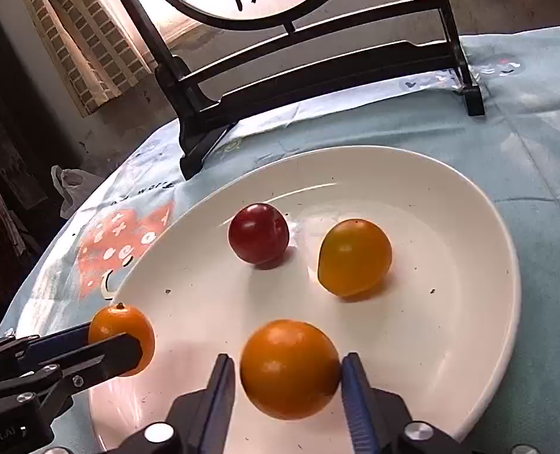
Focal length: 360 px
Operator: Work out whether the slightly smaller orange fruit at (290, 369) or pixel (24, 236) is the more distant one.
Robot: pixel (24, 236)
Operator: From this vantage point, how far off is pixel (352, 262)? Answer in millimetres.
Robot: Pixel (352, 262) sits about 178 millimetres away.
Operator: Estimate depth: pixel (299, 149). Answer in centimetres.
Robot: Roughly 35.5 centimetres.
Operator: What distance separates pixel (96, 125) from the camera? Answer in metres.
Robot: The camera is 1.370 metres from pixel (96, 125).
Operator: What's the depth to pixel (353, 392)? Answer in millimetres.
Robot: Close to 94 millimetres.
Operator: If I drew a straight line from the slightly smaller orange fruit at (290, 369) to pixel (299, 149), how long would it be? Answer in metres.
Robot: About 0.278 metres, straight-line.
